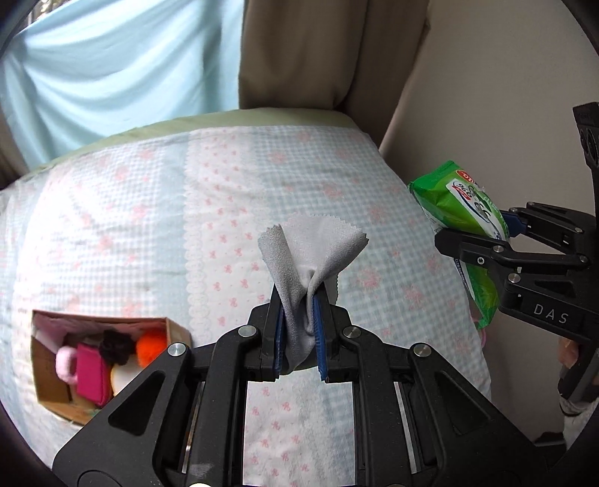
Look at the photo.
Can you tell me whether the spot at pixel (122,168) or the spot at pixel (161,269) is closer to the camera?
The spot at pixel (161,269).
What's the as-the-crow-flies distance from the spot at pixel (161,269) to the spot at pixel (195,334)?
Approximately 136 millimetres.
Give the depth of the spot at pixel (392,115) relative to the camera.
Approximately 746 millimetres.
How far is the spot at pixel (195,334) from me, looking through this camera?
Approximately 316 millimetres.
What's the z-distance of the spot at pixel (395,276) from the camera?
Approximately 415 millimetres.
Depth to the spot at pixel (197,108), please.
Approximately 810 millimetres.
Distance of the spot at pixel (380,267) from the lens?
Approximately 422 millimetres.
